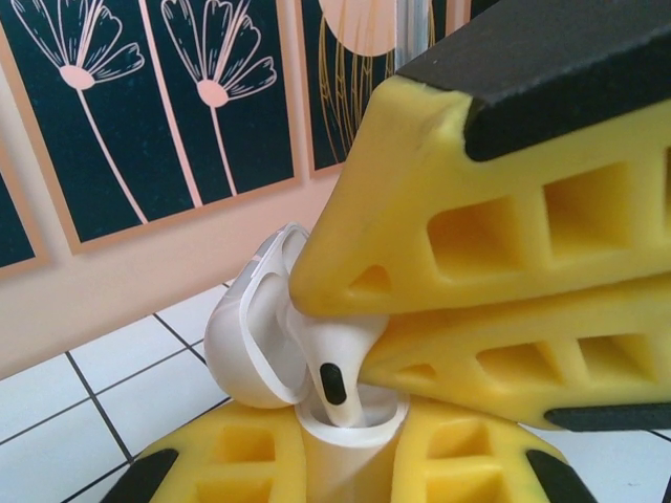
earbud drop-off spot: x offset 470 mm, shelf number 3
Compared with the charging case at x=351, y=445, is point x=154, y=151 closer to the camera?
no
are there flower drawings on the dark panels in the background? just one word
yes
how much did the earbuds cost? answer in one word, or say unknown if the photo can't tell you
unknown
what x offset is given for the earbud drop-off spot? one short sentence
the x offset for the drop-off spot is 470 mm.
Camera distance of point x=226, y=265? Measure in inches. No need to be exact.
23 inches
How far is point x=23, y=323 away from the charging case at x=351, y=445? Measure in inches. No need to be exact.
19 inches
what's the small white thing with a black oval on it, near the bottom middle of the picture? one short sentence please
it's a white wireless earbud.
